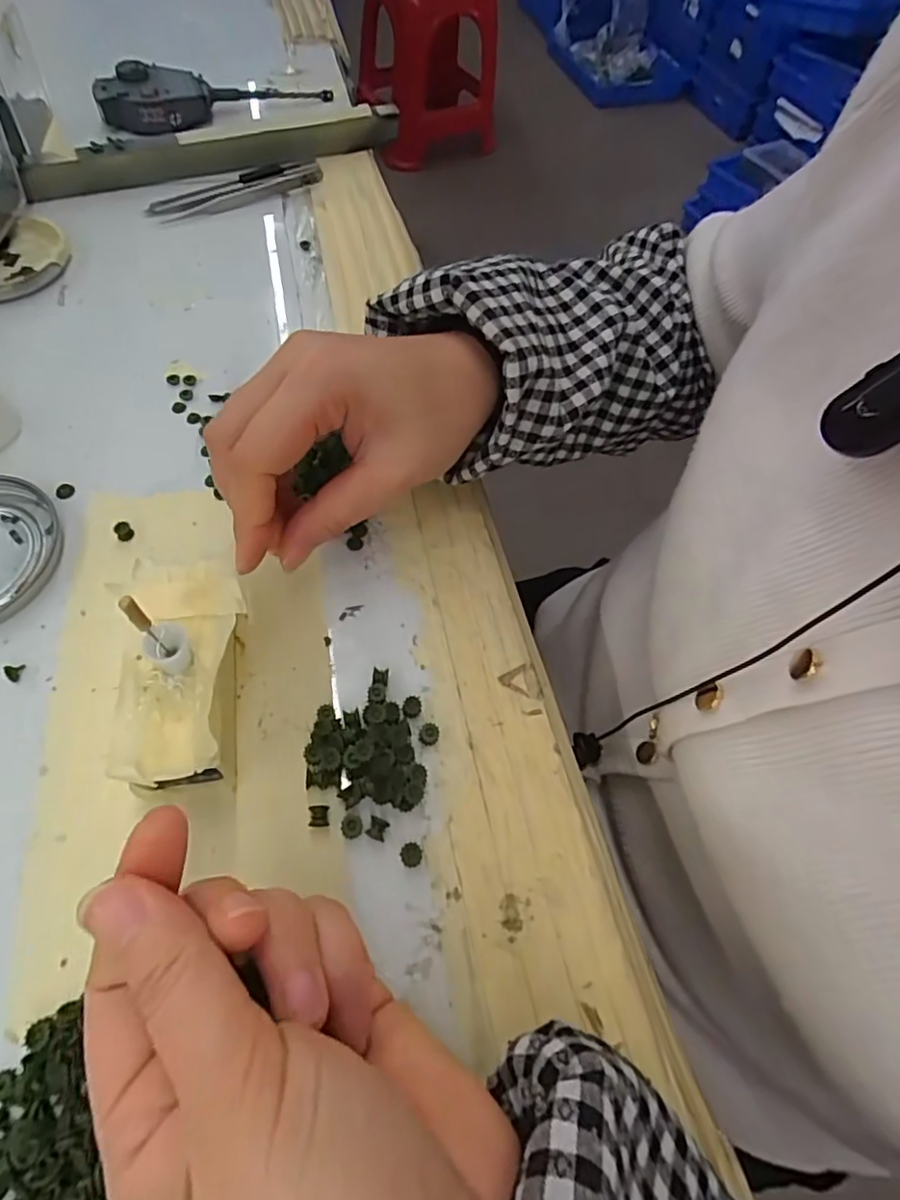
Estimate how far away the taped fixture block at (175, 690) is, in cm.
23.0
